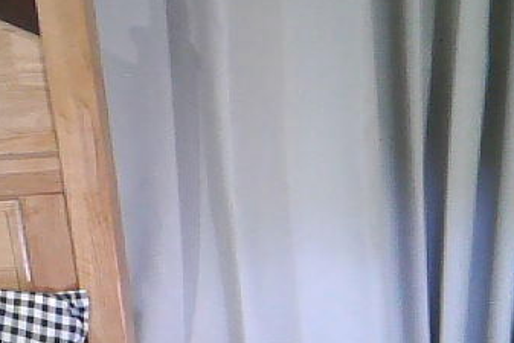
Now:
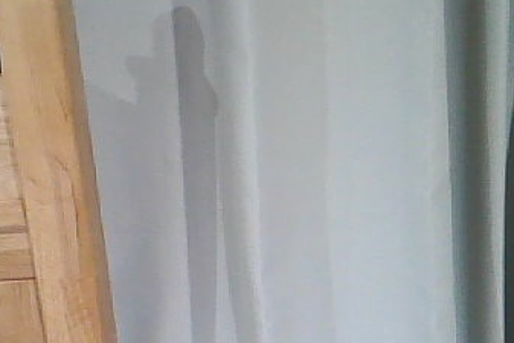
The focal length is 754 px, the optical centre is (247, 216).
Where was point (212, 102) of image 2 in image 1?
[196, 61]
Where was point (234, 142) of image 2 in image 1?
[212, 90]
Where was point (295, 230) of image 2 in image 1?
[260, 160]
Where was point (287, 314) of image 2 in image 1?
[254, 224]
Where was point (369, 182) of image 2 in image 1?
[316, 122]
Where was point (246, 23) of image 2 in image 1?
out of view
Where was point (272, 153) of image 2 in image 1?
[241, 99]
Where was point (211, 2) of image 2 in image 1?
out of view
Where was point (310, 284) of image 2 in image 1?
[272, 202]
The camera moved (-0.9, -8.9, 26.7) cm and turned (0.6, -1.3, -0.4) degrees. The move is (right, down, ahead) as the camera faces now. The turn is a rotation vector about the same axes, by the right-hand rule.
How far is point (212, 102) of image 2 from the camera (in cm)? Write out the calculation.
Match in image 1: (196, 61)
Lens distortion: small
Corrected for the turn = (196, 61) rotated by (-0.6, 1.3, 0.4) degrees = (214, 69)
Disparity in y = 69 - 102 = -33 px
Pixels from centre = 69 - 216 = -147 px
Depth = (focal length × move down - pixels from centre × move ahead) / disparity = (754 × (-8.9) - (-147) × 26.7) / (-33) = (-6710.6 - (-3924.9)) / (-33) = -2785.7 / (-33) = 84.4 cm
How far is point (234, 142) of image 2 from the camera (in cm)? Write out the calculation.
Match in image 1: (212, 90)
Lens distortion: small
Corrected for the turn = (212, 90) rotated by (-0.6, 1.3, 0.4) degrees = (230, 98)
Disparity in y = 98 - 142 = -44 px
Pixels from centre = 98 - 216 = -118 px
Depth = (focal length × move down - pixels from centre × move ahead) / disparity = (754 × (-8.9) - (-118) × 26.7) / (-44) = (-6710.6 - (-3150.6)) / (-44) = -3560 / (-44) = 80.9 cm
